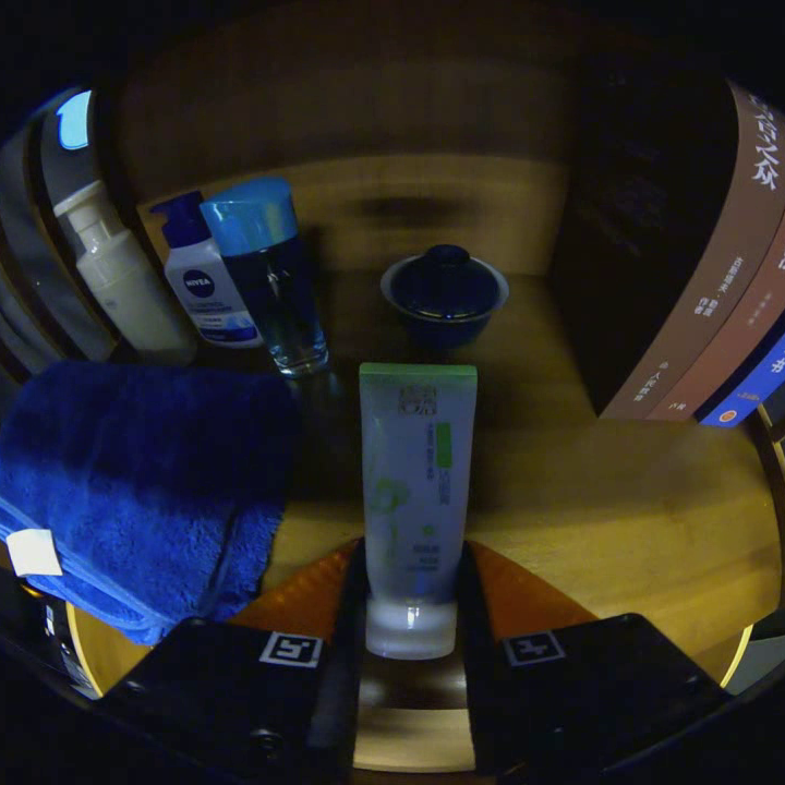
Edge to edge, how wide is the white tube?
roughly 1.3 inches
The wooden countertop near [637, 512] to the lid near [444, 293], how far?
roughly 6.7 inches
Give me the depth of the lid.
roughly 7.1 inches
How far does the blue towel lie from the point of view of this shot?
roughly 4.2 inches
